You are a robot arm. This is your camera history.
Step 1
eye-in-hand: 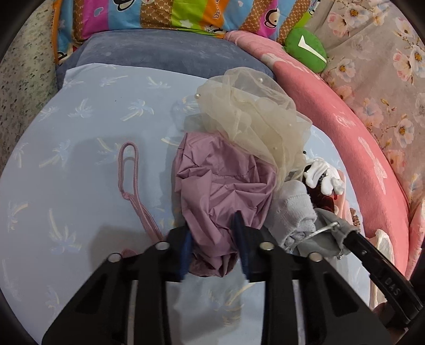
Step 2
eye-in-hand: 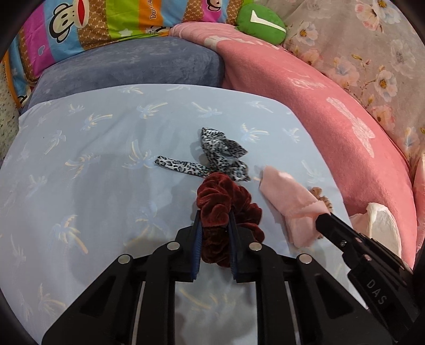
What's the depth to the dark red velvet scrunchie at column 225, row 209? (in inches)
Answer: Somewhere near 4.2 in.
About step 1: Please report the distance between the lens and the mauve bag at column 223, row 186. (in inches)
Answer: Approximately 5.1 in.
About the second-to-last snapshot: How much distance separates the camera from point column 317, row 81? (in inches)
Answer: Point column 317, row 81 sits about 23.8 in away.
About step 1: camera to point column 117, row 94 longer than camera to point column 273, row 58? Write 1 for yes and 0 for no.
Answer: 0
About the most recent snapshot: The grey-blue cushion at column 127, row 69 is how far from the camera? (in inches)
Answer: The camera is 13.5 in from the grey-blue cushion at column 127, row 69.
